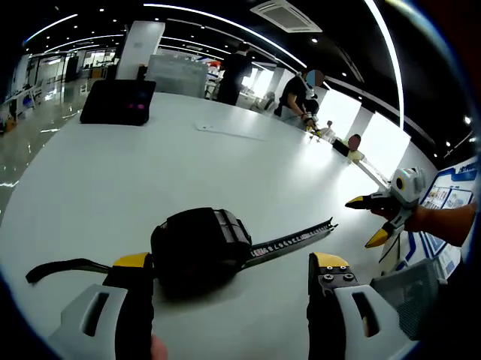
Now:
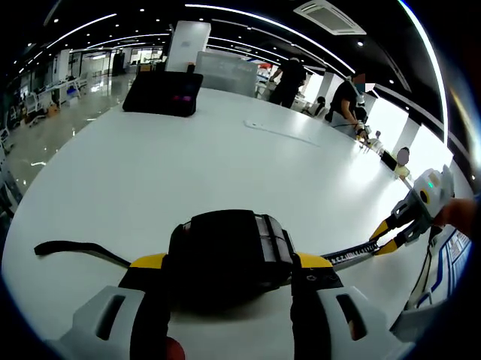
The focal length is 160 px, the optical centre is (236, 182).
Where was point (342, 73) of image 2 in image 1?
[293, 68]
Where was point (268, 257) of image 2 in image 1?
[228, 239]
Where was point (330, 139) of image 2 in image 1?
[279, 133]
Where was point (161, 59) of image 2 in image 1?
[113, 62]
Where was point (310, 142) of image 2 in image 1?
[260, 138]
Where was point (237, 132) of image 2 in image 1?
[190, 136]
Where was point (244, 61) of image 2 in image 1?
[194, 61]
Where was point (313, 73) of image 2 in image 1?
[264, 69]
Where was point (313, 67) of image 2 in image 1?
[264, 64]
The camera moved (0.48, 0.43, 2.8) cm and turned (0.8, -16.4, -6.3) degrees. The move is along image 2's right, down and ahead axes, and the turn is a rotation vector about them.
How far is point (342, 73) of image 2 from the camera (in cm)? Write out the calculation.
In image 1: (293, 68)
Lens distortion: too large to triangulate
Depth by eye: about 378.0 cm
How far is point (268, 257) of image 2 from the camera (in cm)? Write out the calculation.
In image 1: (228, 239)
Lens distortion: too large to triangulate
Depth by eye: about 7.1 cm
